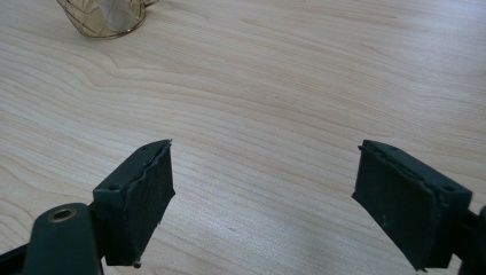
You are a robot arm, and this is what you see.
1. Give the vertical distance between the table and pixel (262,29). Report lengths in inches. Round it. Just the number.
0
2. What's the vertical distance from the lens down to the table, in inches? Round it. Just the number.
6
